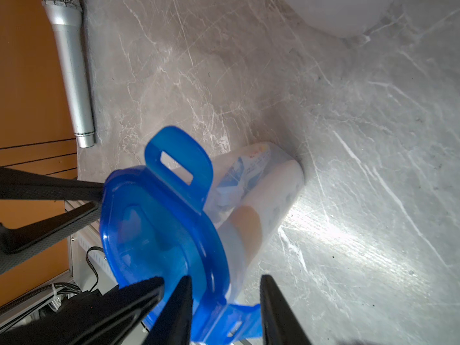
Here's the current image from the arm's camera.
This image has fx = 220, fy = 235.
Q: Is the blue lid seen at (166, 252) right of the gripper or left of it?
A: left
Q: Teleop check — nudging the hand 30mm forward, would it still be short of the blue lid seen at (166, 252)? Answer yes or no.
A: No.
